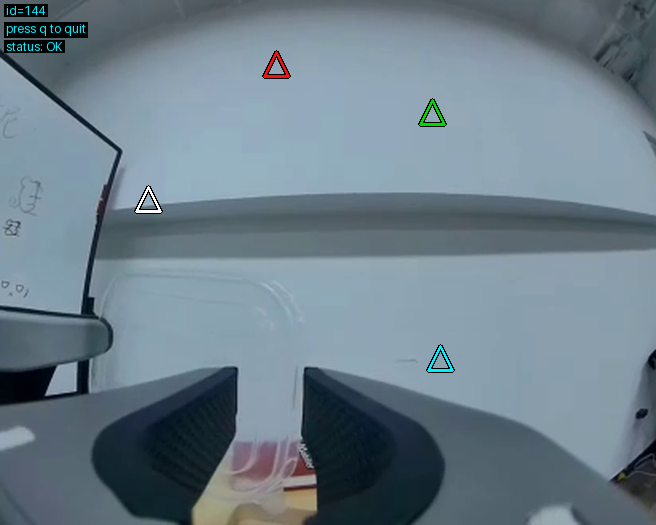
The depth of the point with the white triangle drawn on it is 65.5 centimeters.
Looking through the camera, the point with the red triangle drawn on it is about 83.2 centimeters away.
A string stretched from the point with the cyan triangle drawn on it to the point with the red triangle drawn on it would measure 129.8 centimeters.
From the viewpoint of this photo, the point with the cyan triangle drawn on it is 76.6 centimeters away.
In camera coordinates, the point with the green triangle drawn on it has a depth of 80.2 centimeters.
